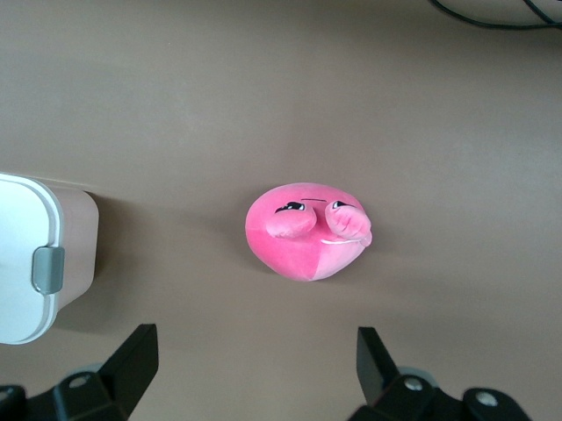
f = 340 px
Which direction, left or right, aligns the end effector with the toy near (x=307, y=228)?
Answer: right
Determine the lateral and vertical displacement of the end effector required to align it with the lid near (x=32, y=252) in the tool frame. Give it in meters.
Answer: 0.321 m to the left / 0.027 m down
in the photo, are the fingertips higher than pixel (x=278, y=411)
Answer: yes
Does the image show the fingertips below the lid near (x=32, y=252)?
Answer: yes
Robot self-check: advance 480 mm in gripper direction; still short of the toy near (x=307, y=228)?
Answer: no
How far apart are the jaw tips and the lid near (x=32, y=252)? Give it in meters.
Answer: ~0.430 m
